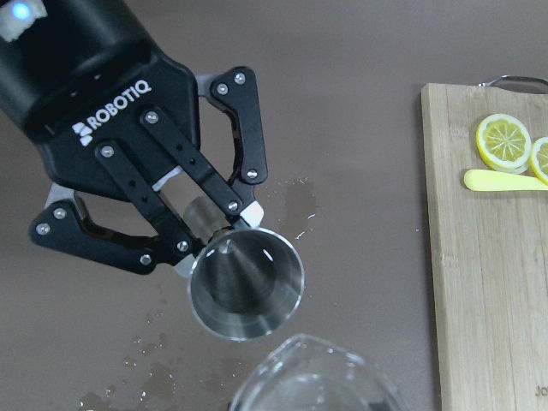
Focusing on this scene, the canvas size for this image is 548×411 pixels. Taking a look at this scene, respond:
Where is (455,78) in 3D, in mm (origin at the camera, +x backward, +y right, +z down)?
(-435, 199, -138)

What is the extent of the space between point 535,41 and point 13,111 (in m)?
0.53

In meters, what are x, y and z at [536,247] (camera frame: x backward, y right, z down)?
(-0.389, 0.258, 0.043)

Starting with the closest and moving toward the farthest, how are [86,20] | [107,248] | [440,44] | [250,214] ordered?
[86,20] → [107,248] → [250,214] → [440,44]

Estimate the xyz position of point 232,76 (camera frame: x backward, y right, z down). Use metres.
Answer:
(-0.199, -0.021, -0.064)

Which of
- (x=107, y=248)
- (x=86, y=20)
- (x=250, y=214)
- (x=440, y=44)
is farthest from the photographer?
(x=440, y=44)

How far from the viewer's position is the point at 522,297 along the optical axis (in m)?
0.38

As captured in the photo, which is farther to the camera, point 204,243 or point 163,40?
point 163,40

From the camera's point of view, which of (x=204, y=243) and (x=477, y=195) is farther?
(x=477, y=195)

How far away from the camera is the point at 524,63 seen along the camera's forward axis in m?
0.45

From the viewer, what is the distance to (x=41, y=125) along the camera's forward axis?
0.579 ft

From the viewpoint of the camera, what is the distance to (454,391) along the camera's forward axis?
1.164 feet

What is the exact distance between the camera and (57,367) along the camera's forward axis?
13.31 inches

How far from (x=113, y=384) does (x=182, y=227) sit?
0.22m

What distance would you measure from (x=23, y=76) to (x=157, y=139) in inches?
2.31

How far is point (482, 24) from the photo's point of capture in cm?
45.2

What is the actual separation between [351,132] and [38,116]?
0.30 m

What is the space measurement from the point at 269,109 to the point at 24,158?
9.33 inches

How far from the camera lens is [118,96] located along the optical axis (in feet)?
0.62

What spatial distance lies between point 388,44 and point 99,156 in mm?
358

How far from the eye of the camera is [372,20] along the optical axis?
1.436 feet

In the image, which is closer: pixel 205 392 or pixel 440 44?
pixel 205 392

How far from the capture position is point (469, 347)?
364mm
